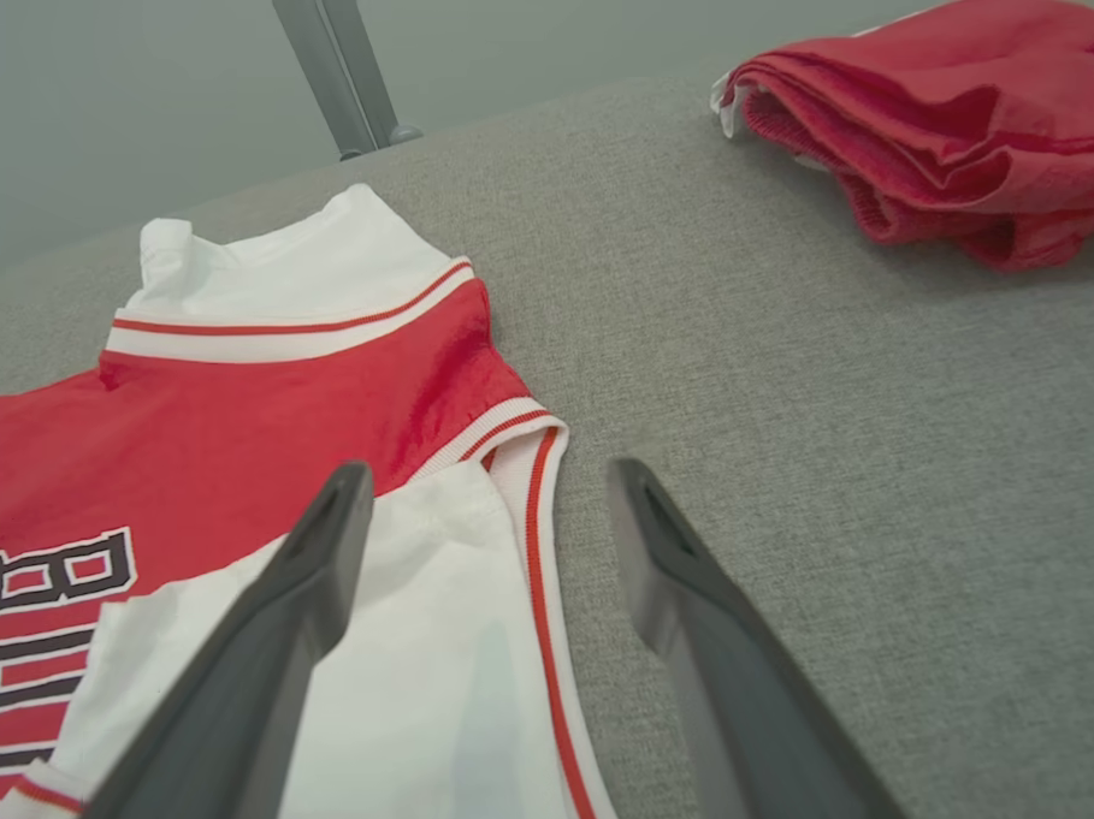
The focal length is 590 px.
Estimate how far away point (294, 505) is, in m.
0.19
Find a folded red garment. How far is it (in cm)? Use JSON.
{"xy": [998, 132], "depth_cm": 14.9}
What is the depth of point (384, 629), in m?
0.16
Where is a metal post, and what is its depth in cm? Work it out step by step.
Pixel: (336, 72)
Endpoints: (309, 85), (375, 55)
Apparent span = √((375 − 309)² + (85 − 55)²) = 72 px
Physical span ≈ 6.9 cm
Distance from the camera = focal length × physical span ÷ apparent span = 590 × 6.9 ÷ 72 = 56.5 cm
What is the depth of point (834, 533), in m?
0.15
